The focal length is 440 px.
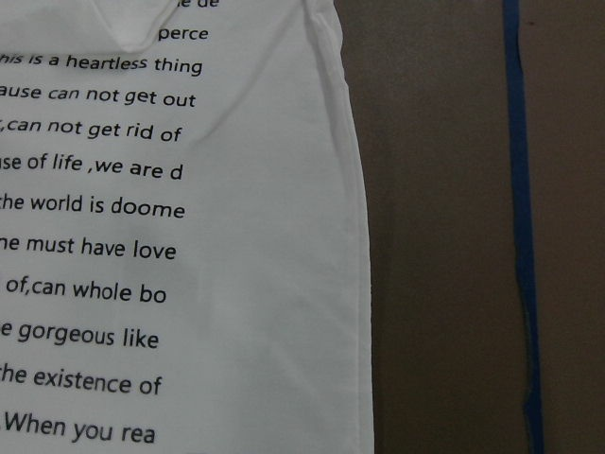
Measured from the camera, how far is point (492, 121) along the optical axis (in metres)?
0.25

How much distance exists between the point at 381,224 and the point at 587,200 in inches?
4.48

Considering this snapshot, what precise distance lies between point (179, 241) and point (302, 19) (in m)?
0.15

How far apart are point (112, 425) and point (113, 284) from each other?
69mm

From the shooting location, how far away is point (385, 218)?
0.24 meters

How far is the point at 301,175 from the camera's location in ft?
0.80

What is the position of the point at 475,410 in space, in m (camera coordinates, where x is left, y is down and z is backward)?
(-0.085, 0.091, -0.215)

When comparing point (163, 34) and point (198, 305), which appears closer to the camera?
point (198, 305)

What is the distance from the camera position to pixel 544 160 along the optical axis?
245mm

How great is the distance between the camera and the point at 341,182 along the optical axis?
0.792 feet

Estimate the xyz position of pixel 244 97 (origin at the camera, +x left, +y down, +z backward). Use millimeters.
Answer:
(35, -75, -256)

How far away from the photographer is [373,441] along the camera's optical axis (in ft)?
0.69

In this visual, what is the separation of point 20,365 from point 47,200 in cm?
8.7

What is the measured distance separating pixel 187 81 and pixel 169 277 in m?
0.12

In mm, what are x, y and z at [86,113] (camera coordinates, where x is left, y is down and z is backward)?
(126, -65, -253)

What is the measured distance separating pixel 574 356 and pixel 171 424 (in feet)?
0.67

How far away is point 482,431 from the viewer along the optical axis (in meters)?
0.21

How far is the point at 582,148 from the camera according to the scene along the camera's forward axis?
24.6cm

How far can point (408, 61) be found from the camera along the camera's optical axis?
0.26m

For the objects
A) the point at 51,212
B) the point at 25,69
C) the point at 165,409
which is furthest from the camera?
the point at 25,69

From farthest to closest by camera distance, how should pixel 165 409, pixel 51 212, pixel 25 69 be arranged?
pixel 25 69, pixel 51 212, pixel 165 409

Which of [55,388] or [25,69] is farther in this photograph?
[25,69]

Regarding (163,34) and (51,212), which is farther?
(163,34)
